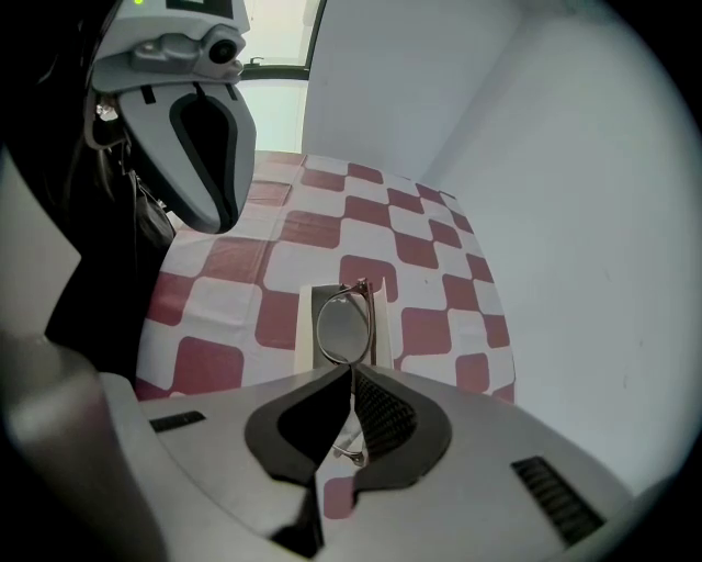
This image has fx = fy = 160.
camera to pixel (256, 263) distance pls
1: 19.3 cm
2: 11.1 cm
3: 58.1 cm
4: 33.4 cm
Answer:
1
camera to the case @ (308, 335) distance pls
1: 15.8 cm
2: 5.9 cm
3: 25.8 cm
4: 9.6 cm
Answer:
1
camera to pixel (255, 184) distance pls
1: 24.8 cm
2: 46.9 cm
3: 13.1 cm
Answer:
1
camera to pixel (238, 170) distance pls
1: 27.0 cm
2: 8.2 cm
3: 14.9 cm
4: 4.5 cm
Answer:
2
camera to pixel (230, 246) distance pls
1: 6.8 cm
2: 19.3 cm
3: 11.5 cm
Answer:
2
camera to pixel (320, 245) distance pls
1: 13.3 cm
2: 7.7 cm
3: 22.8 cm
4: 39.2 cm
Answer:
3
How far is pixel (307, 349) from me, looking through this camera?
1: 7.4 cm
2: 15.2 cm
Answer:
2
